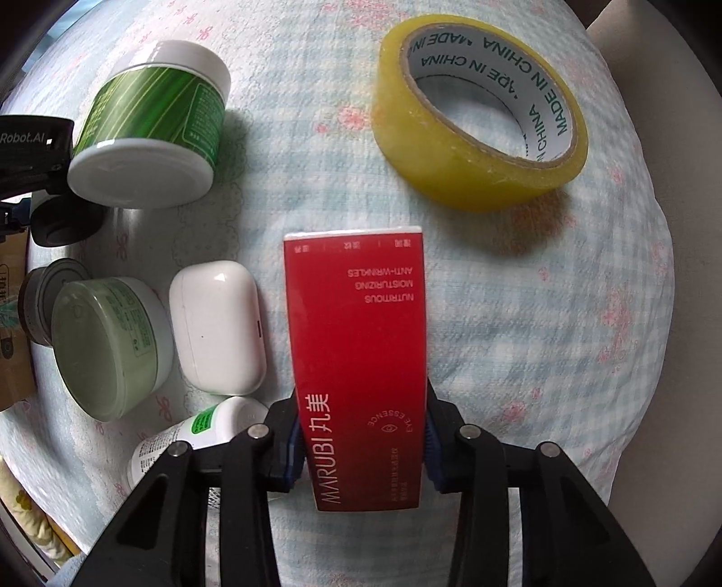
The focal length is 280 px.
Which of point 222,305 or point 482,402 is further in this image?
point 482,402

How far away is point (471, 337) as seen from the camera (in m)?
0.117

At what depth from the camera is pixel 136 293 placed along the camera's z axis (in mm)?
99

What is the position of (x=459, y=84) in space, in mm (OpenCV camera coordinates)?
(52, -119, 104)

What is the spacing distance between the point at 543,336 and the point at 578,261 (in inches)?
1.83

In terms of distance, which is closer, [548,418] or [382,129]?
[382,129]

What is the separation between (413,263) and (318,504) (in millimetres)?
91

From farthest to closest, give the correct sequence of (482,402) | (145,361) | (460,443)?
(482,402), (145,361), (460,443)

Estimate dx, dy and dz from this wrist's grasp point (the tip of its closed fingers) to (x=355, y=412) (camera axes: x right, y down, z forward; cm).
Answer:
(-0.3, -0.5, -5.0)

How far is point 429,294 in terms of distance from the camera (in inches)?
4.52

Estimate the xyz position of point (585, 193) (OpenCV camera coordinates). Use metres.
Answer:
(0.129, -0.066, 0.109)

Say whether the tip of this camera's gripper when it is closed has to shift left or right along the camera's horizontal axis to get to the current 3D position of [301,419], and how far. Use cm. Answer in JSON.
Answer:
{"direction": "left", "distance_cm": 2.0}

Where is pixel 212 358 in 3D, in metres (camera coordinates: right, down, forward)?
(-0.061, 0.020, 0.100)

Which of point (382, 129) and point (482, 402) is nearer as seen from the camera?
point (382, 129)

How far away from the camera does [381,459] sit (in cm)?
8.1

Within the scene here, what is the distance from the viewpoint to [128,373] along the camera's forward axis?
8.2 centimetres

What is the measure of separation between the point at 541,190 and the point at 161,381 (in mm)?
189

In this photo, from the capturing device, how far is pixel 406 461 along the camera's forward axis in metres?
0.081

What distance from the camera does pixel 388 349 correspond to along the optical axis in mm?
77

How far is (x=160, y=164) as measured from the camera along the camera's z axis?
0.067 metres

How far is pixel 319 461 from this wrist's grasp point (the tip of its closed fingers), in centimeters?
5.2

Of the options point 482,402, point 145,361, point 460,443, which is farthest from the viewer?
point 482,402

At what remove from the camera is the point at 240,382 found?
0.338 feet

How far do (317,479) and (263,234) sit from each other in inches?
3.93

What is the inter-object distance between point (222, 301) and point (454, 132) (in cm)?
10.2

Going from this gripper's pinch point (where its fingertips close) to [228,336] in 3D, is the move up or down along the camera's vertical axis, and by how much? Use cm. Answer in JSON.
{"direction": "up", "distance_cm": 2.6}

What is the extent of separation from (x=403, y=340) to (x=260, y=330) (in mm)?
62
